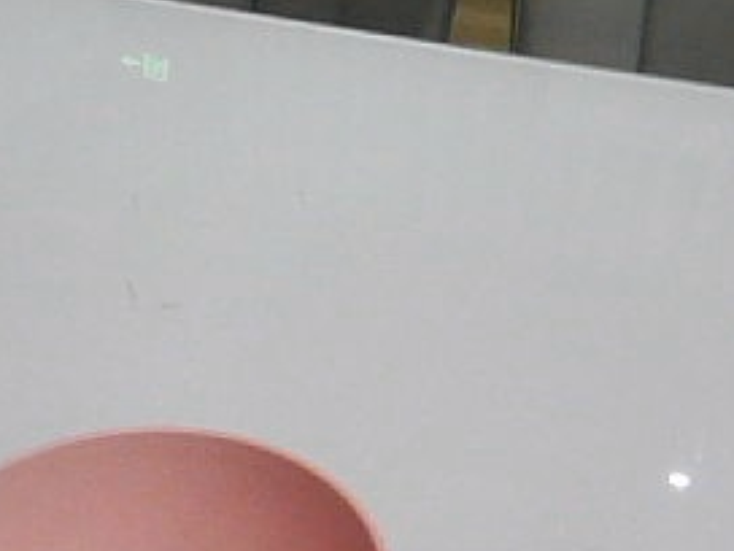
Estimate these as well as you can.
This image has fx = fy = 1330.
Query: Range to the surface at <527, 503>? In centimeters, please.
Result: 50.1 centimeters
